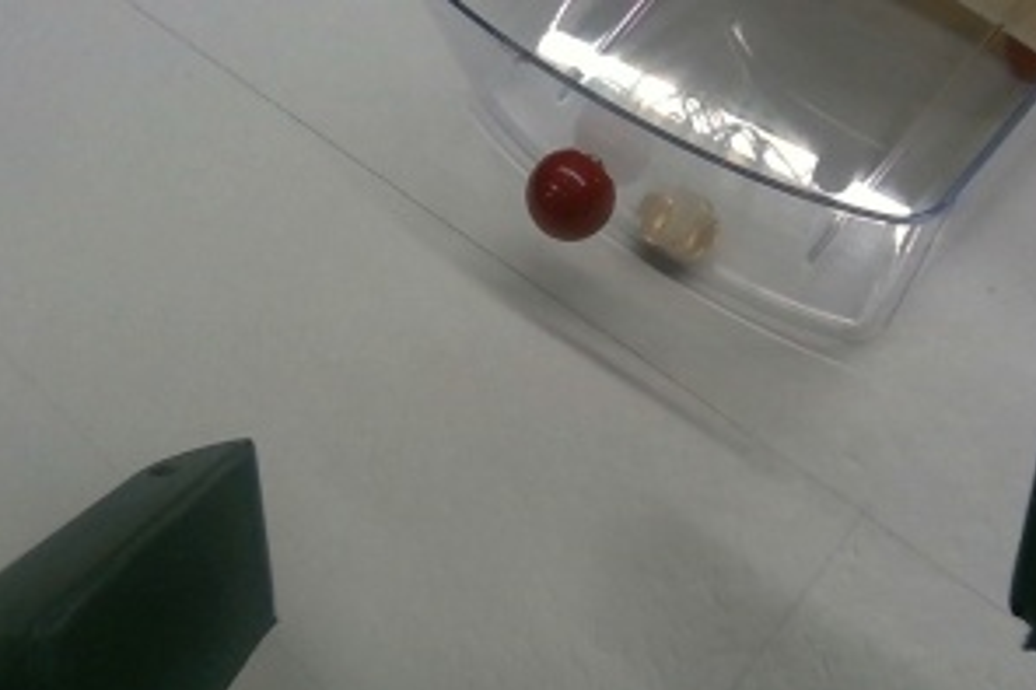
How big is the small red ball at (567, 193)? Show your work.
Actual size: about 1.7 cm
Opposite edges: (544, 158), (594, 233)
Apparent size = sqrt((594 - 544)^2 + (233 - 158)^2) = 90 px
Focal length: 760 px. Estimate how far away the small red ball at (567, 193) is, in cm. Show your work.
Depth = focal length * actual size / apparent size = 760 * 1.7 / 90 = 14.4 cm
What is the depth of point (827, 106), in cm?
18.7
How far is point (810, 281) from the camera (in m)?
0.169
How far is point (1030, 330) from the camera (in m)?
0.160
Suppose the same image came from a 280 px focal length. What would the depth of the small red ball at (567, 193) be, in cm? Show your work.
Depth = focal length * actual size / apparent size = 280 * 1.7 / 90 = 5.3 cm
